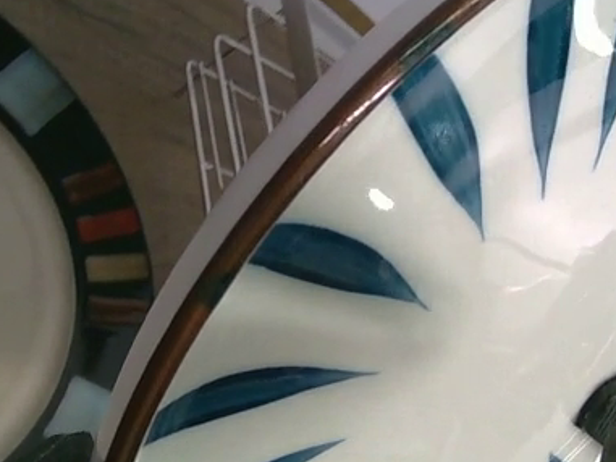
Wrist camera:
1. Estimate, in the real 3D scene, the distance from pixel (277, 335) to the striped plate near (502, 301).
My estimate is 5 cm.
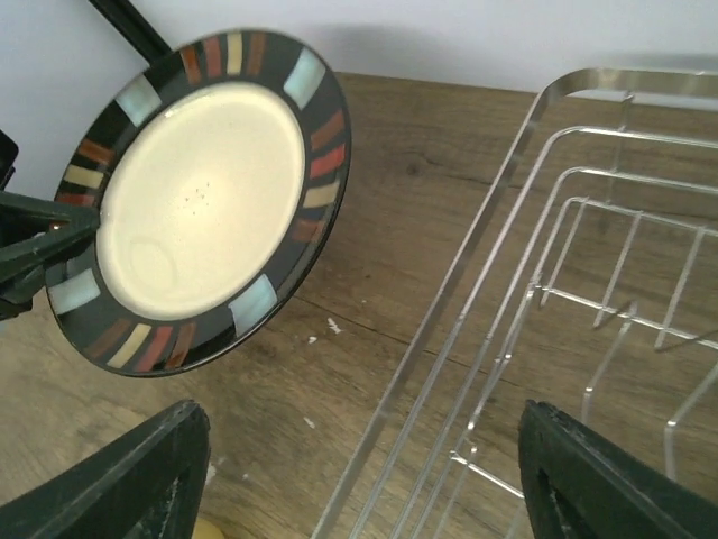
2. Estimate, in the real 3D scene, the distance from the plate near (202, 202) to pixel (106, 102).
My estimate is 42 cm.
